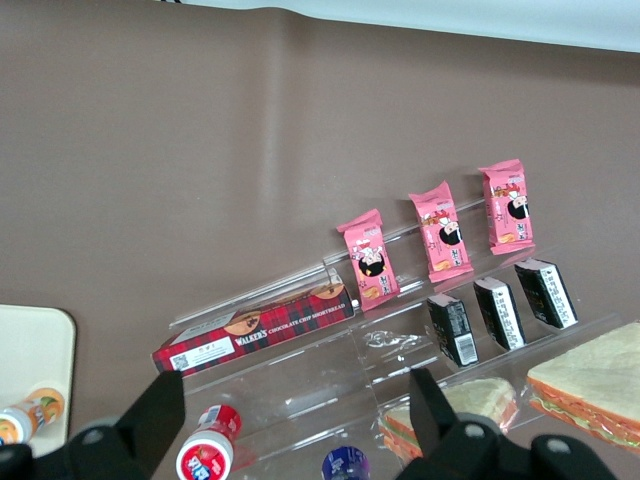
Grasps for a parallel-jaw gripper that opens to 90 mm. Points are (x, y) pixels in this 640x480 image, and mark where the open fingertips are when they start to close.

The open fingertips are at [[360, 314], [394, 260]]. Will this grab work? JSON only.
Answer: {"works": false, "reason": "blocked"}

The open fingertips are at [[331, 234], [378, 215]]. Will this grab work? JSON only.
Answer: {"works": false, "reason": "off_balance"}

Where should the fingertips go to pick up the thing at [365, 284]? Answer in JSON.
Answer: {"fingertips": [[339, 255], [387, 236]]}

